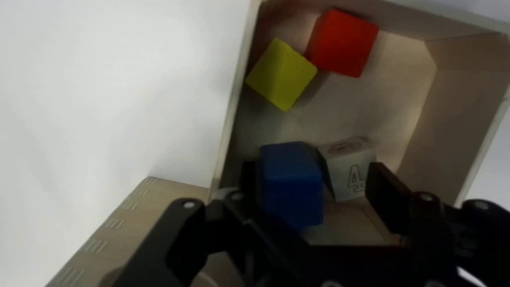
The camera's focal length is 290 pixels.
> To tow the open wooden tray at [474, 100] further from the centre of the photo, which side of it should the rope be tied to, left or right?
Options: left | right
right
> In OpenGL-style texture coordinates with v = 0 at the bottom of the image, which has the greater v, the yellow block at [282, 75] or the blue block at [293, 187]?
Options: the blue block | the yellow block
the yellow block
> Which direction, left or right, would a camera pan that heads away from the red block at [348, 44]?
Options: left | right
left
